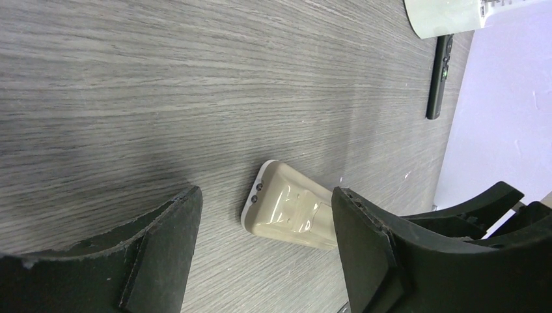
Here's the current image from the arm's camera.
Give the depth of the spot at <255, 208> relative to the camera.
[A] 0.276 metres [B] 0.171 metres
[B] 0.171 metres
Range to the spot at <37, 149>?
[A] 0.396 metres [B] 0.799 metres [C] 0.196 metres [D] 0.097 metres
[D] 0.097 metres
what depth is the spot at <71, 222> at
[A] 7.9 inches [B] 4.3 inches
[B] 4.3 inches
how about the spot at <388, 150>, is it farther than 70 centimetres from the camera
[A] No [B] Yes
[A] No
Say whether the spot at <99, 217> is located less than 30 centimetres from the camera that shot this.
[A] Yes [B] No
[A] Yes
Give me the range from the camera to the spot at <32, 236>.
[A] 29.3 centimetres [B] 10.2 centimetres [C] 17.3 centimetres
[B] 10.2 centimetres
